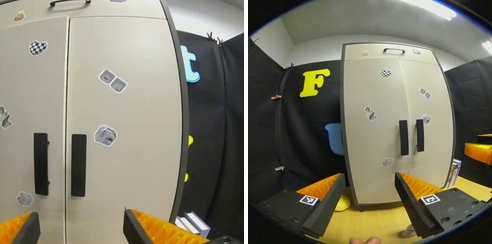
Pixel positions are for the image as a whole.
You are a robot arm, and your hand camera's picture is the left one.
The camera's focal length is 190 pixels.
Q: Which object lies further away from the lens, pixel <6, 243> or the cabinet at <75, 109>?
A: The cabinet at <75, 109>
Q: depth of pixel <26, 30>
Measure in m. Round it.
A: About 0.36 meters
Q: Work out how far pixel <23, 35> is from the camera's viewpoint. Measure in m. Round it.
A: About 0.36 meters
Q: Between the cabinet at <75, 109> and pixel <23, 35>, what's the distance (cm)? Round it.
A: About 25 centimeters
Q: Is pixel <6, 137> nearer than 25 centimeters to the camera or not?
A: No
